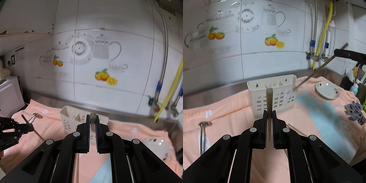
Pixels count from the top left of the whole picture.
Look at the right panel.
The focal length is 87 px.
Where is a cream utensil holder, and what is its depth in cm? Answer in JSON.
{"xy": [280, 98], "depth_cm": 30.8}
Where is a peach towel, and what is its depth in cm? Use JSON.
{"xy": [229, 112], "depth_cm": 33.6}
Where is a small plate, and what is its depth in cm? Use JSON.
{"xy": [327, 92], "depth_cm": 48.3}
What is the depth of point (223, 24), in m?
0.207
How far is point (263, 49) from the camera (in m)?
0.336
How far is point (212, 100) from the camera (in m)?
0.316
